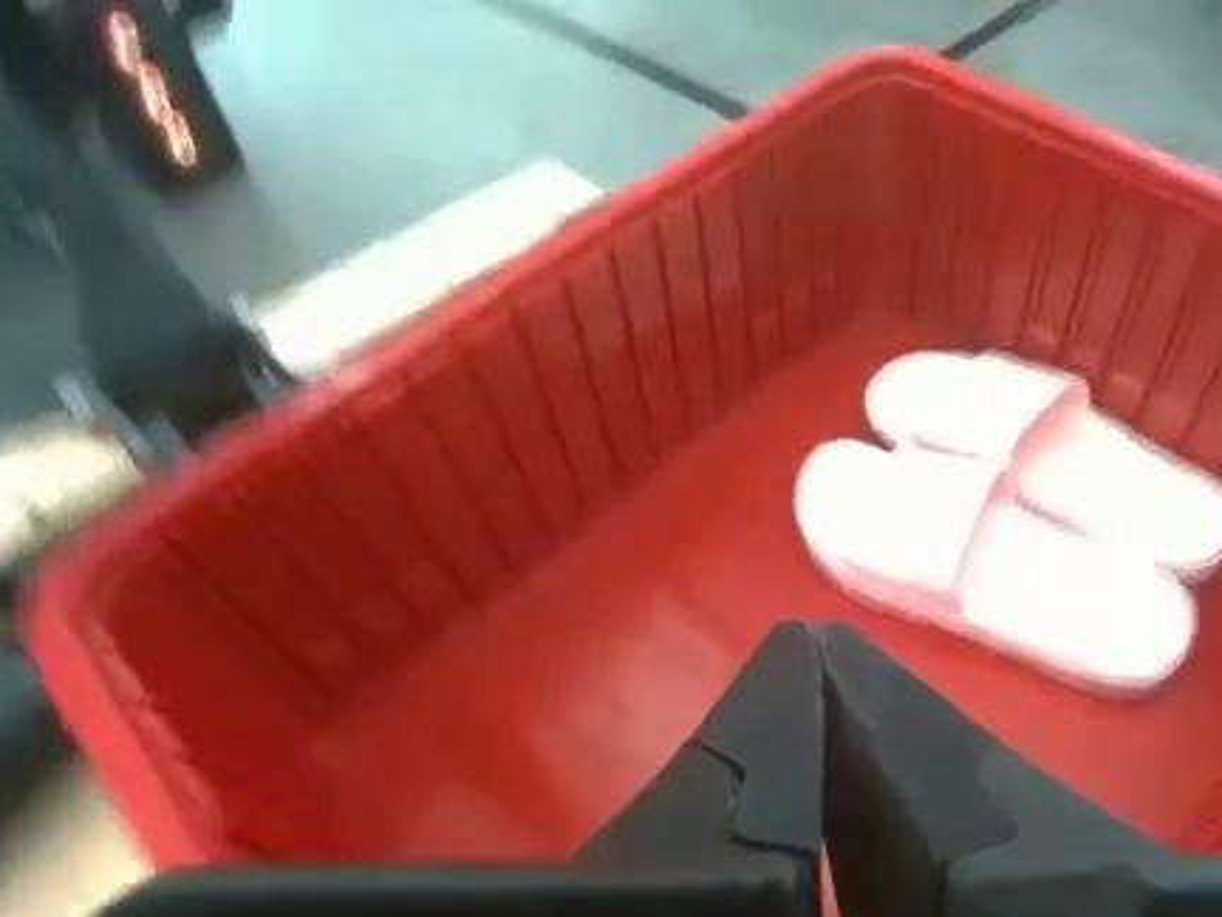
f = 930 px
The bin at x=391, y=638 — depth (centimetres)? approximately 54.4 cm
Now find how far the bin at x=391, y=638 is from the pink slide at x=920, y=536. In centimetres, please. approximately 32.2 cm
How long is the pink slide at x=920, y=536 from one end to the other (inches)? approximately 10.0 in
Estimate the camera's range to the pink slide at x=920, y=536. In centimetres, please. approximately 56.5 cm
